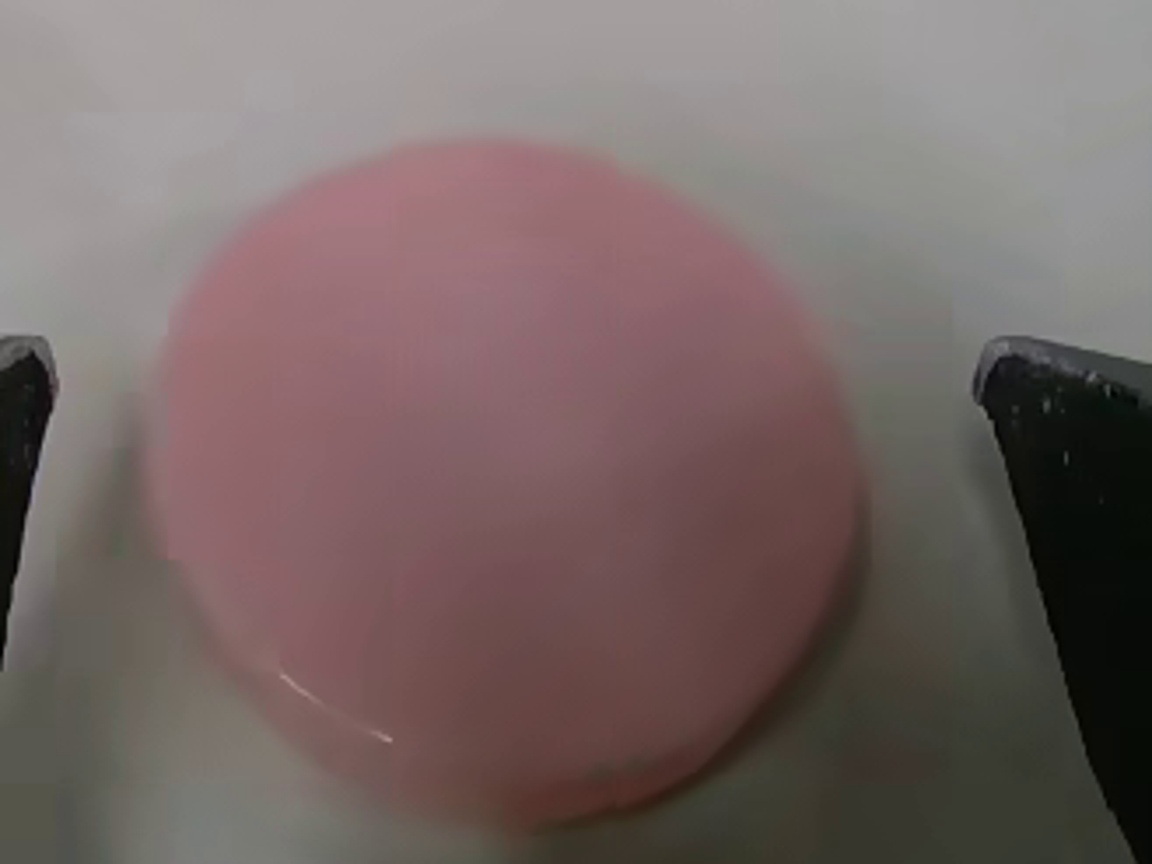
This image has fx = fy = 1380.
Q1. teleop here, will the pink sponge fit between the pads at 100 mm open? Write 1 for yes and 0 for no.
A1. 1

